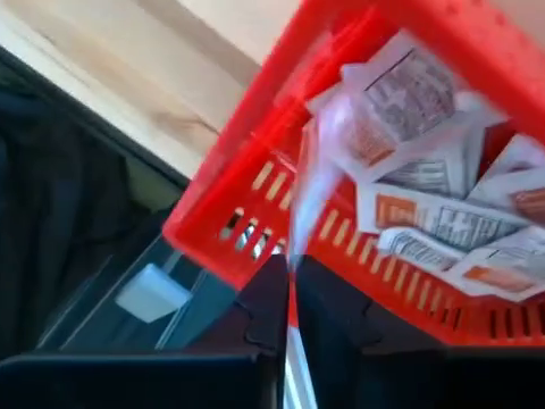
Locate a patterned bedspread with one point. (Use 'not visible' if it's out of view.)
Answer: not visible
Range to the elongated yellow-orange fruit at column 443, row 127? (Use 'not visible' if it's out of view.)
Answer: not visible
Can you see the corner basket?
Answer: Yes.
